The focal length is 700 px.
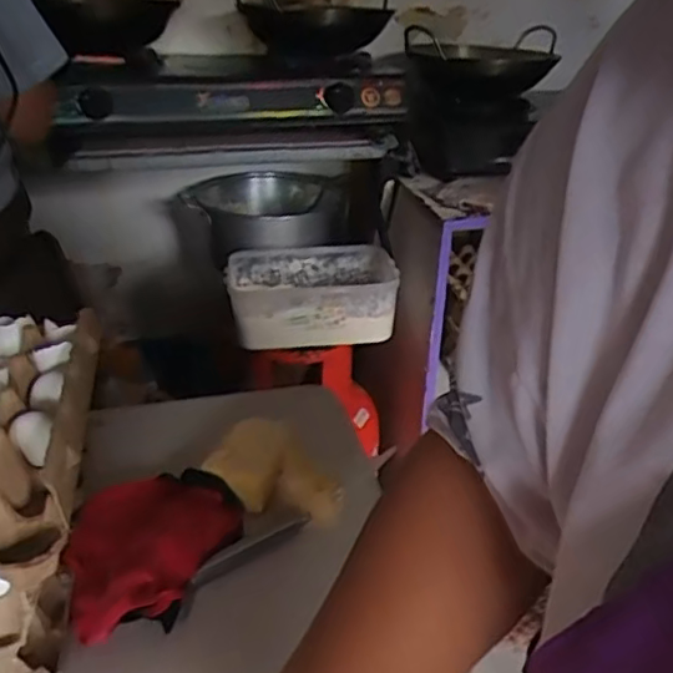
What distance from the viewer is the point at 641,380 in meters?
0.210

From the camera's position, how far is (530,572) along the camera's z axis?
0.339 meters

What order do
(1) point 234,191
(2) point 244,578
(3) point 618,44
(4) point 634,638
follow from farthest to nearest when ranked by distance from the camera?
1. (1) point 234,191
2. (2) point 244,578
3. (3) point 618,44
4. (4) point 634,638

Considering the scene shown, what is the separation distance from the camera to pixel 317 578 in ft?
1.907

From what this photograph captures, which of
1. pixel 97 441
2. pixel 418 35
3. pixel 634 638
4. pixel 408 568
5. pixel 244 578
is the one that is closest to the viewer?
pixel 634 638

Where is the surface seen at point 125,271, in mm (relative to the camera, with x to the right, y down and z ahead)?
(-515, -159, 1707)

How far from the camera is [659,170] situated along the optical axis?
0.203 meters

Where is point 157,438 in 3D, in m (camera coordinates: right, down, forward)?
(-0.188, 0.107, 0.736)

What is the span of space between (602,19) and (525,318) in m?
1.671

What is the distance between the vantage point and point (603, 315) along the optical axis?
0.226 meters

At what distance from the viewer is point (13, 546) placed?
17.64 inches

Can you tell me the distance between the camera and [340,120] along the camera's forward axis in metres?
1.268

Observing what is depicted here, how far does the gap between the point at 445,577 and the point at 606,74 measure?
229mm

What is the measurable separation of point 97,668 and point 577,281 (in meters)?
0.438

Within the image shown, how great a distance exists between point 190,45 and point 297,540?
112.4cm

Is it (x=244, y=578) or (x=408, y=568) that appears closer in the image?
(x=408, y=568)

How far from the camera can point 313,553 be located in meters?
0.596

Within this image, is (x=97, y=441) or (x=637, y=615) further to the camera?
(x=97, y=441)

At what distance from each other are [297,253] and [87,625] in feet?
3.070

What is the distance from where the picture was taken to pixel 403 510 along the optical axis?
13.66 inches

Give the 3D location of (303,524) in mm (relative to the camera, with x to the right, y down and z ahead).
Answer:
(-29, 162, 606)

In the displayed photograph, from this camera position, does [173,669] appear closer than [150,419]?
Yes

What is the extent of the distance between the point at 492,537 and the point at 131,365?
50.07 inches
